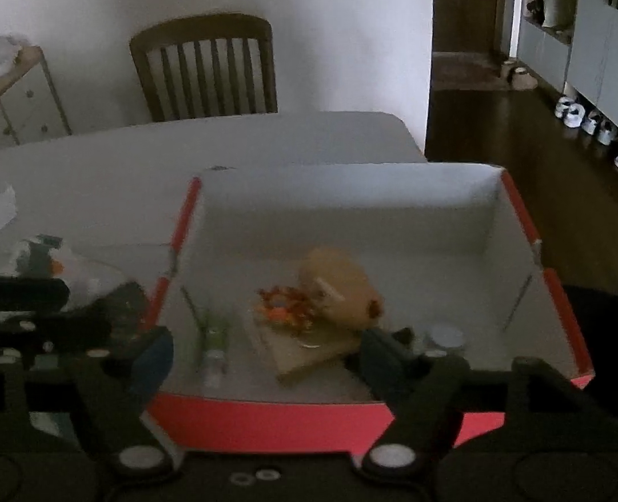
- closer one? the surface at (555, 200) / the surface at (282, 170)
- the surface at (282, 170)
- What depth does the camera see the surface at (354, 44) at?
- 123.8 centimetres
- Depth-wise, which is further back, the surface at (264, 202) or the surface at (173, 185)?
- the surface at (173, 185)
